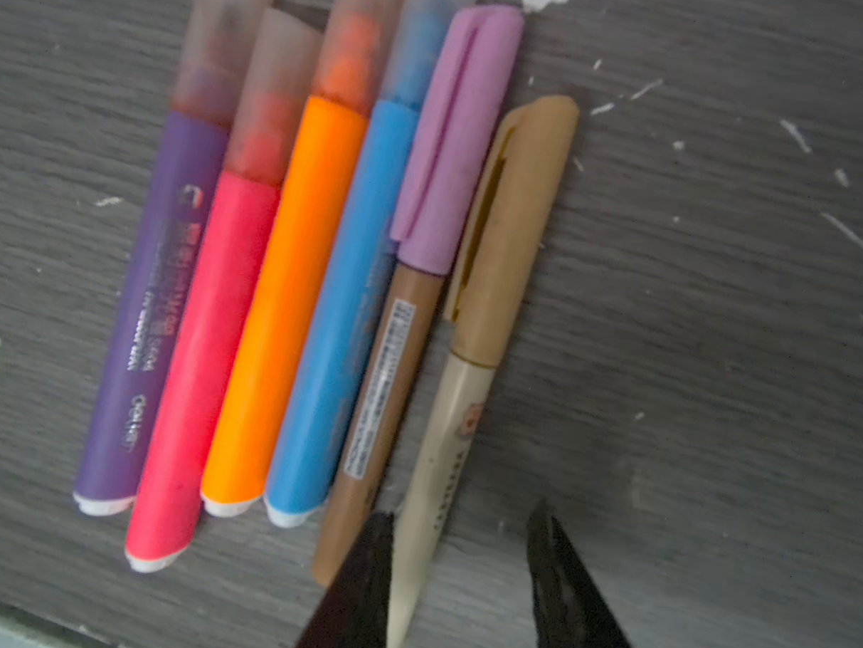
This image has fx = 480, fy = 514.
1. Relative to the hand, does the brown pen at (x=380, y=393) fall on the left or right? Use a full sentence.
In the photo, the brown pen at (x=380, y=393) is found to the left of the gripper.
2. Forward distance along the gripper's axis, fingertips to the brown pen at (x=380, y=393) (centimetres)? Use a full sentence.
To be level with the brown pen at (x=380, y=393), the gripper must still advance 2.5 centimetres.
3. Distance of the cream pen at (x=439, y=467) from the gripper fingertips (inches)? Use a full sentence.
The Euclidean distance from the gripper fingertips to the cream pen at (x=439, y=467) is 0.7 inches.
